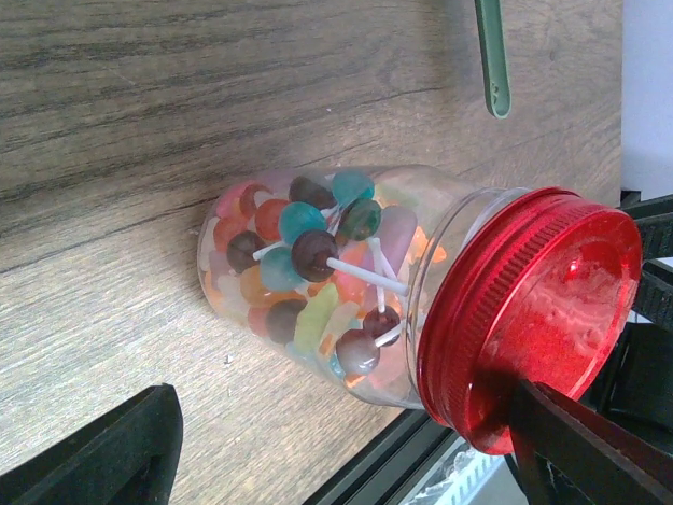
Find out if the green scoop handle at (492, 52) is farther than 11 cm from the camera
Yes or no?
Yes.
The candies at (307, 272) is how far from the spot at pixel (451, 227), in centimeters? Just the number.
4.4
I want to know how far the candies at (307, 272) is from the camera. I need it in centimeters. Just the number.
11.8
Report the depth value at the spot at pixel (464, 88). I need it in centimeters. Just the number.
27.9
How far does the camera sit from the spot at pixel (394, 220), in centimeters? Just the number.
10.3
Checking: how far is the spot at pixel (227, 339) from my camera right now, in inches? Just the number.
7.6
